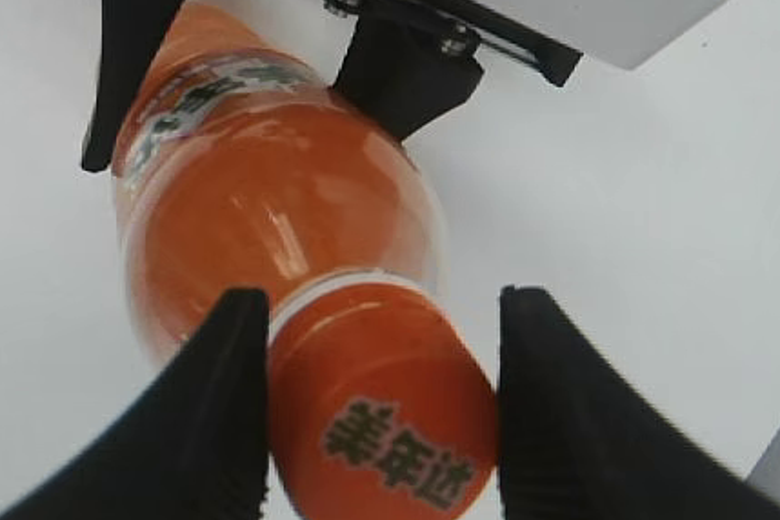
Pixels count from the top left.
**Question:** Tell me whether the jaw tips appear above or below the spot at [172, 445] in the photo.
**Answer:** above

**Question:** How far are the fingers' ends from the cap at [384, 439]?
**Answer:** 1.8cm

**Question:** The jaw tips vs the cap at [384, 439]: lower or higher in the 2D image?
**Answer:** higher

